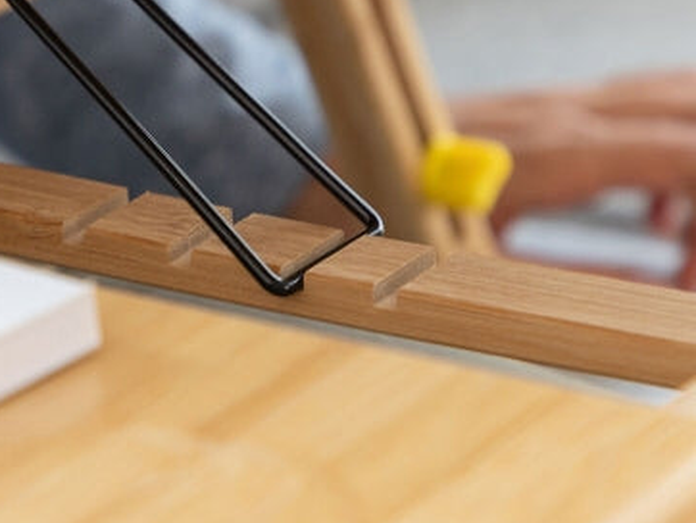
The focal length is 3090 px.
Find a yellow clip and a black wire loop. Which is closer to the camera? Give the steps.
Yellow clip: pixel (464, 172), depth ~ 92.9 cm
Black wire loop: pixel (143, 133), depth ~ 63.8 cm
Depths: 63.8 < 92.9
Answer: black wire loop
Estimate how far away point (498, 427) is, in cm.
55.6
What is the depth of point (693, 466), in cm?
54.4
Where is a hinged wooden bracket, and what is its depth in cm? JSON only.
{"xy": [345, 8], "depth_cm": 91.8}
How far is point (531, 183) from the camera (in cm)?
103.5
